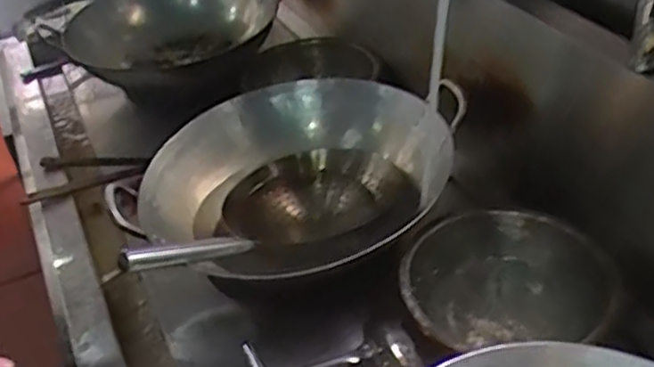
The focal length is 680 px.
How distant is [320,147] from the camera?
115.0cm

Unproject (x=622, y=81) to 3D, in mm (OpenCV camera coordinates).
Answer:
(500, -173, 1157)

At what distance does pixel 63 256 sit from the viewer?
3.919ft

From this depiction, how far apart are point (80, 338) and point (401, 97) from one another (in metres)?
0.617

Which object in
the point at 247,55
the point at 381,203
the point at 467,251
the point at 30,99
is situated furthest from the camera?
the point at 30,99

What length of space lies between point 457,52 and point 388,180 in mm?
234

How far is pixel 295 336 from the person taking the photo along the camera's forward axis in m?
1.081

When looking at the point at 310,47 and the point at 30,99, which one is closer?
the point at 310,47

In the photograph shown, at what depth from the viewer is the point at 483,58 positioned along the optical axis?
43.89 inches

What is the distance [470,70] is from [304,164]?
0.316m

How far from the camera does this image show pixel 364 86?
117.8 centimetres

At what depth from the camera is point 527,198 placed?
1245mm

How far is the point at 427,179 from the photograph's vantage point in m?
0.992

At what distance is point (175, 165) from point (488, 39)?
55.6cm

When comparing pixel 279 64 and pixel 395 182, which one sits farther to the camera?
pixel 279 64

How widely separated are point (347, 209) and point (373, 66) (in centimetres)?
37.2

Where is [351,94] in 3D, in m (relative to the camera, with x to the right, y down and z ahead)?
(0.042, -0.153, 1.181)

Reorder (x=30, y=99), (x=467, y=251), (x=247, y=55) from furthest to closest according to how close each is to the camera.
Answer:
1. (x=30, y=99)
2. (x=247, y=55)
3. (x=467, y=251)

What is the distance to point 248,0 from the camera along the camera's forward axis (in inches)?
61.02

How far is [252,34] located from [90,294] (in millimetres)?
657

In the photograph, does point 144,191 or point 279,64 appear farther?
point 279,64

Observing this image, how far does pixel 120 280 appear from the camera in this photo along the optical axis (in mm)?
1125

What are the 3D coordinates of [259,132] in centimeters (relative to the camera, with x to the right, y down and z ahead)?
(-11.9, -9.1, 121.5)
